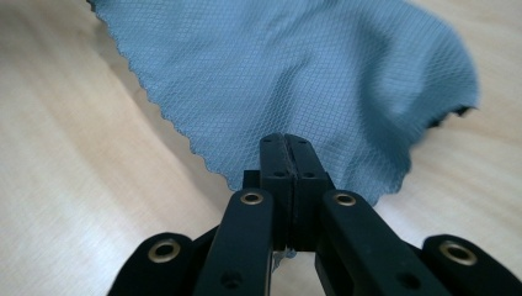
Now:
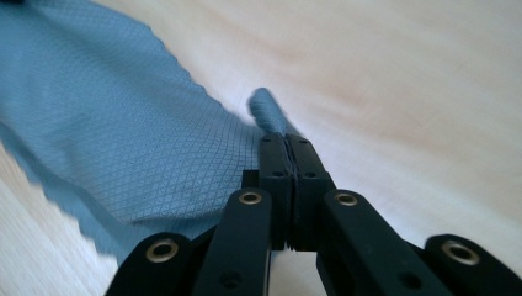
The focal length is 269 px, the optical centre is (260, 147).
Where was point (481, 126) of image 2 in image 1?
out of view
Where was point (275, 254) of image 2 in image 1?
hidden
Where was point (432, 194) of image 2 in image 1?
[512, 184]
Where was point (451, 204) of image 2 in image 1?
out of view
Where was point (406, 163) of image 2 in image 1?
[479, 152]
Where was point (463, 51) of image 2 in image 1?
out of view
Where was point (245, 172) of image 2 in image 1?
on the gripper
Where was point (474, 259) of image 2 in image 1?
on the gripper
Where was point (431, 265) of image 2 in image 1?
on the gripper
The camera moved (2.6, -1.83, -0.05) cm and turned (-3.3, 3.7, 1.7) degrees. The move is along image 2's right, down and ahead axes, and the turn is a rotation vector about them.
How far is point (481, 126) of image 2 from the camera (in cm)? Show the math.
Same point in image 1: out of view, so can't triangulate
Estimated depth ≈ 16.5 cm
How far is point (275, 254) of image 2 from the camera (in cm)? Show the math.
Same point in image 1: hidden, so can't triangulate
Estimated depth ≈ 12.6 cm
